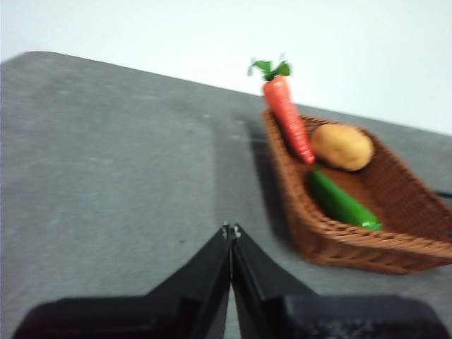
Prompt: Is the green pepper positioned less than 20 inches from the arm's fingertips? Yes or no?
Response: Yes

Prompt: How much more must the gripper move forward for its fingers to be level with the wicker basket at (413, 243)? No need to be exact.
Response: 5 inches

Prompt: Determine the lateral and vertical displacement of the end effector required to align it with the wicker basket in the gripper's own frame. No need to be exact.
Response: Right: 6 inches, then down: 3 inches

